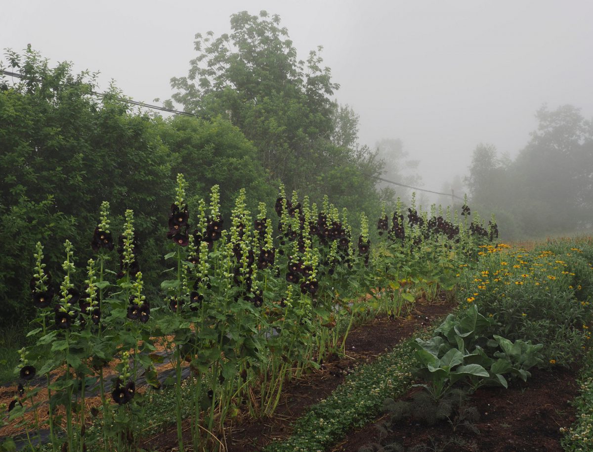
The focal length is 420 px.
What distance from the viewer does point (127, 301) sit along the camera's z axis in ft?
9.30

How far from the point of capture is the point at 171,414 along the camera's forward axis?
12.8 feet

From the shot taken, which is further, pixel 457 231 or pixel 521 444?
pixel 457 231

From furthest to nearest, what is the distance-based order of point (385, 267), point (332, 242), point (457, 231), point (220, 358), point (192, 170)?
point (192, 170) → point (457, 231) → point (385, 267) → point (332, 242) → point (220, 358)

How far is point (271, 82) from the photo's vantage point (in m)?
20.7

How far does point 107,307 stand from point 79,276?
529 cm

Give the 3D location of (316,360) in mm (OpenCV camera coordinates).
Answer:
(231, 1593, 4980)

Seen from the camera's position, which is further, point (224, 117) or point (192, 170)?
point (224, 117)

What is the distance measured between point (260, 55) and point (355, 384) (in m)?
21.0

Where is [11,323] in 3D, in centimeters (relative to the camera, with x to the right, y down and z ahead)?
(-478, 164, 706)

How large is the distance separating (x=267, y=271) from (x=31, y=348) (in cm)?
181

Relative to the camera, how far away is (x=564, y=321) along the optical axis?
4703 mm

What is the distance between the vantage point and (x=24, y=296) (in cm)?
720

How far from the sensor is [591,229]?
46.4m

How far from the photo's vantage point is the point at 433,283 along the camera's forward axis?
8422mm

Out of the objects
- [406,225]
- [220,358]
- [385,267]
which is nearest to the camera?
[220,358]

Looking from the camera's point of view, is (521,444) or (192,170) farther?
(192,170)

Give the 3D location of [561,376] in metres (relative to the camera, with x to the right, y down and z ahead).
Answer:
(2.62, 1.49, 4.17)

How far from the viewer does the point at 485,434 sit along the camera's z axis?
3189 millimetres

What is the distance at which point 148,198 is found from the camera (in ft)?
31.0

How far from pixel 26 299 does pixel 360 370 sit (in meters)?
5.99

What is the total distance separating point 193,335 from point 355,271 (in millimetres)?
3001

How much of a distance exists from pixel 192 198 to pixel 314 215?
20.3 feet
